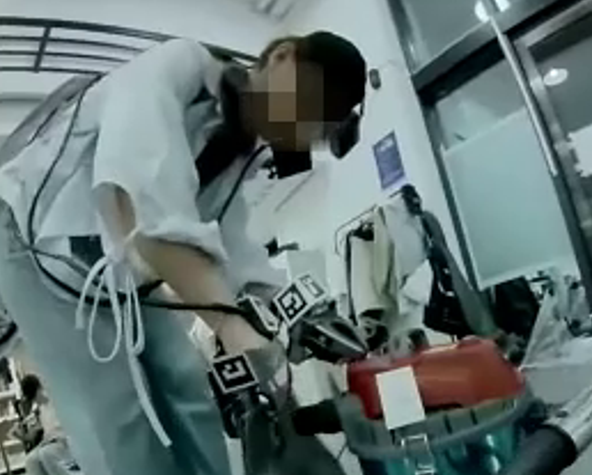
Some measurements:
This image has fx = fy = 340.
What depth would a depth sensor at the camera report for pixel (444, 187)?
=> 284 cm
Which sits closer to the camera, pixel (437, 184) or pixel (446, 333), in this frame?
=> Pixel (446, 333)
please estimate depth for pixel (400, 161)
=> 292 cm
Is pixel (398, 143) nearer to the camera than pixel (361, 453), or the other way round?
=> Pixel (361, 453)
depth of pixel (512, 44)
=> 232 cm
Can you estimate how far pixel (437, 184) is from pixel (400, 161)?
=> 37 cm
